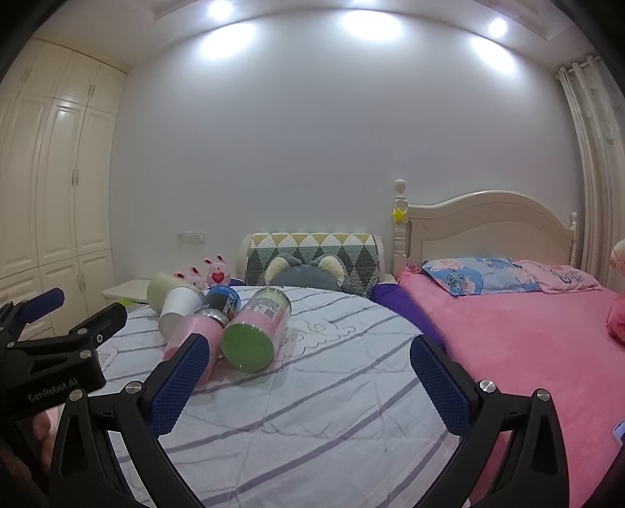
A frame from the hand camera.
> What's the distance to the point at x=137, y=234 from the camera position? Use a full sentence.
Measured from the camera, the point at x=137, y=234 is 1492 mm away.
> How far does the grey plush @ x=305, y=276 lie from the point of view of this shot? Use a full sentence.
From the lens, the grey plush @ x=305, y=276 is about 1030 mm away.
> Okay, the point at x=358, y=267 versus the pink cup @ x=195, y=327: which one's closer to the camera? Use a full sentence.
Of the point at x=358, y=267 and the pink cup @ x=195, y=327, the shallower in depth is the pink cup @ x=195, y=327.
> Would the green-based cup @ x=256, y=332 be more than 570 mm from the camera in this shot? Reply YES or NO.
NO
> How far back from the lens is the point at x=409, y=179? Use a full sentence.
In this image, the depth of the point at x=409, y=179 is roughly 1194 mm.
